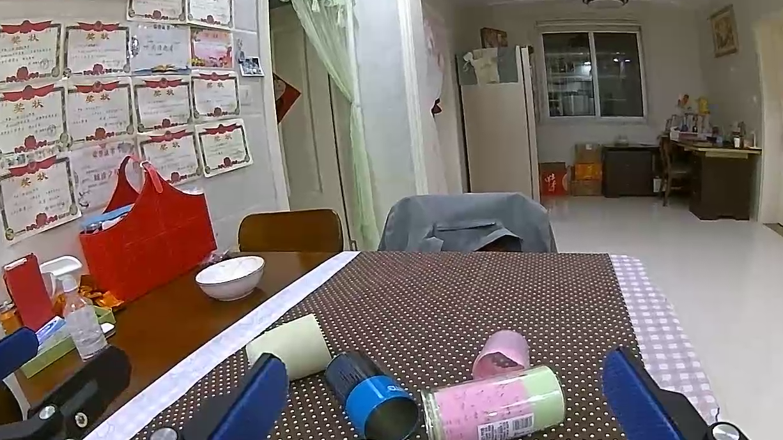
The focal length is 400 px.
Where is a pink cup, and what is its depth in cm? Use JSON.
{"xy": [502, 352], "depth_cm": 41.7}
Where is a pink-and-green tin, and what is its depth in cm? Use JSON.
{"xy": [494, 409], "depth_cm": 33.3}
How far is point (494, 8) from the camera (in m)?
4.402
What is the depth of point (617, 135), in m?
4.557
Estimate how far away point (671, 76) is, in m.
4.085
